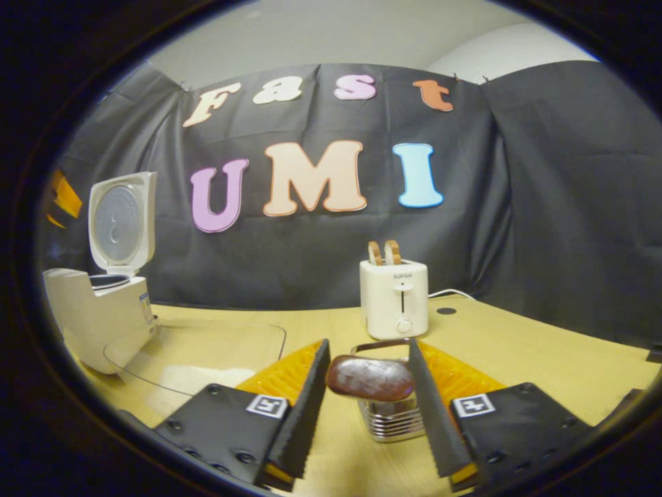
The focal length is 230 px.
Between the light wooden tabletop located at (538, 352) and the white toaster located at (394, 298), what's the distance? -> Roughly 11.9 in
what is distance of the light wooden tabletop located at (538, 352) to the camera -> Roughly 8.1 in
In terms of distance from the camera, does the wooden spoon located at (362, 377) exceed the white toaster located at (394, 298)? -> No
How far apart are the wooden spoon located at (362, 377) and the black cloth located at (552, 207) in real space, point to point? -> Roughly 38.7 in
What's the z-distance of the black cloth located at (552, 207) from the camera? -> Roughly 20.8 in
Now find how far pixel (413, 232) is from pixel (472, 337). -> Roughly 18.5 in
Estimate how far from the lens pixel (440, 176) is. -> Roughly 29.3 in
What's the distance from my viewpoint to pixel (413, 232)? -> Roughly 28.6 in
